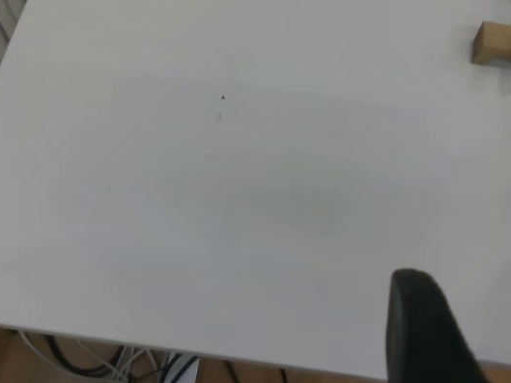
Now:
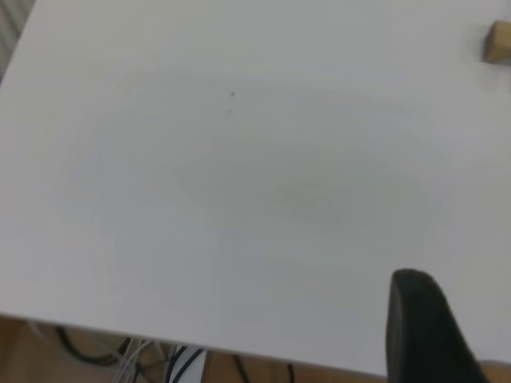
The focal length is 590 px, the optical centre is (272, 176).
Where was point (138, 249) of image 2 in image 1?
[129, 253]
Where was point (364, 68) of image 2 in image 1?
[354, 70]
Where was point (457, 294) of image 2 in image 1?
[450, 294]
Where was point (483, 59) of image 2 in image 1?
[471, 60]
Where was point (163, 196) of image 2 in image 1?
[154, 200]
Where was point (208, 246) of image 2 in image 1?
[199, 250]
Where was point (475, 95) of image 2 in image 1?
[465, 95]
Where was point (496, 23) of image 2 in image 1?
[484, 25]
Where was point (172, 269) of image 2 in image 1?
[163, 273]
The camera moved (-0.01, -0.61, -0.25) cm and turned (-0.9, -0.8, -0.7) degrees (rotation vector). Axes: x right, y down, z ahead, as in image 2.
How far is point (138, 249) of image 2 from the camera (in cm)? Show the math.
Match in image 1: (129, 253)
Lens distortion: small
Corrected for the turn = (129, 253) rotated by (0.9, 0.8, 0.7) degrees = (137, 242)
Parallax in y = 242 - 249 = -7 px, too small to triangulate
Depth by eye ≈ 49.0 cm
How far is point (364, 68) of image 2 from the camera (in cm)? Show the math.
Match in image 1: (354, 70)
Lens distortion: small
Corrected for the turn = (354, 70) rotated by (0.9, 0.8, 0.7) degrees = (364, 61)
Parallax in y = 61 - 68 = -7 px, too small to triangulate
Depth by eye ≈ 56.7 cm
